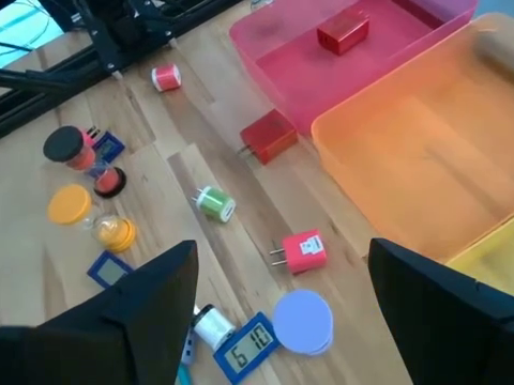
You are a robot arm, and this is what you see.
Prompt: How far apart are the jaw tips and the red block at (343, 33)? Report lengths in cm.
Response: 44.1 cm

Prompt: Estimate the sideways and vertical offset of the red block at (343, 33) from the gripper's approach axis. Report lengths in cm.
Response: 10.6 cm to the right, then 9.3 cm up

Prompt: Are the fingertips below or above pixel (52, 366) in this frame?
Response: above

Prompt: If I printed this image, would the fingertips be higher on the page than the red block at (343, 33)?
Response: no

